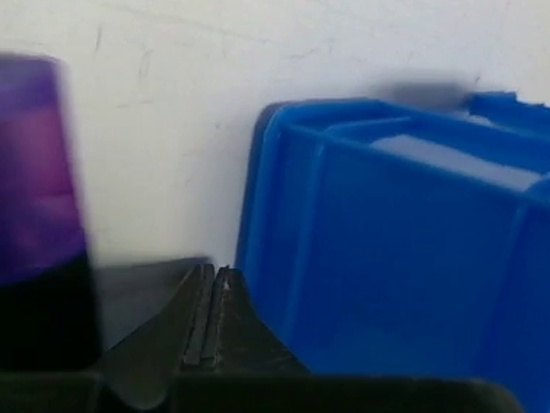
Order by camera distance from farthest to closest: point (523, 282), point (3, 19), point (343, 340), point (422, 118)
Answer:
point (422, 118)
point (343, 340)
point (523, 282)
point (3, 19)

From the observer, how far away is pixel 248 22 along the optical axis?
13.5cm

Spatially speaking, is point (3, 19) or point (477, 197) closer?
point (3, 19)

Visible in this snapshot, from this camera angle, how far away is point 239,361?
85mm

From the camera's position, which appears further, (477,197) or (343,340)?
(343,340)

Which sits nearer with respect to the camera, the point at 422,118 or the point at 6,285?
the point at 6,285

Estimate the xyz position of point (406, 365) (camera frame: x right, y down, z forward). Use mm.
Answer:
(30, 37, 134)

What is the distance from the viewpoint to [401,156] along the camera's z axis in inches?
5.05

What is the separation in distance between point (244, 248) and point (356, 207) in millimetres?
38

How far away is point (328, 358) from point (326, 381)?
0.388 feet

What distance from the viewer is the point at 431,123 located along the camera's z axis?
171mm

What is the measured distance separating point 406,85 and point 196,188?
101 mm

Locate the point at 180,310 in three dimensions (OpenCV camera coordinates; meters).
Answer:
(-0.018, 0.020, 0.109)

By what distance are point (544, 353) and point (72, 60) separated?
0.339 ft

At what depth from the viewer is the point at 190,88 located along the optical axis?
0.418 ft

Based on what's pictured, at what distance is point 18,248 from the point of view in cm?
9.8

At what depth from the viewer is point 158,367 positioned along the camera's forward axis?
0.268ft

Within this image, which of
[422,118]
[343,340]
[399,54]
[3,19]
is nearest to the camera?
[3,19]

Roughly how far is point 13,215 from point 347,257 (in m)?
0.077

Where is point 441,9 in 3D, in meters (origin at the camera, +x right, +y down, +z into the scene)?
(0.059, -0.070, 0.207)

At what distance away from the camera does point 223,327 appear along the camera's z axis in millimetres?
100

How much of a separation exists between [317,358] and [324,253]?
0.029m

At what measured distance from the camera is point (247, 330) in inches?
3.88
